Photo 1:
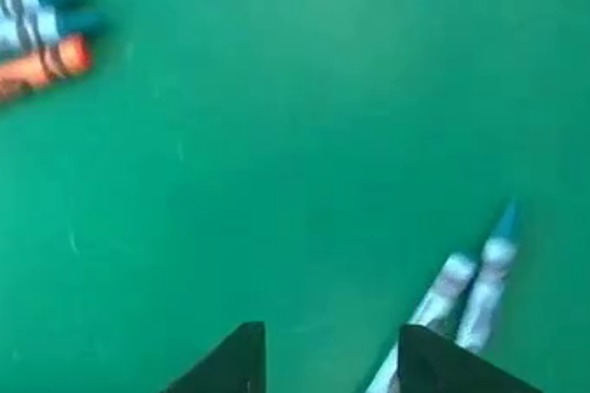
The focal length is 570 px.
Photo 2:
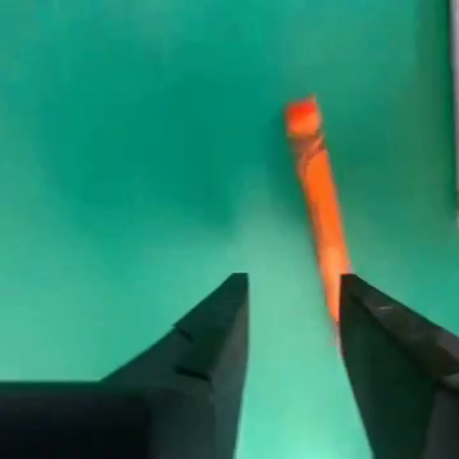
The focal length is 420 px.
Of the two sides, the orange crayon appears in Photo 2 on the right.
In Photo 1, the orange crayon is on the left.
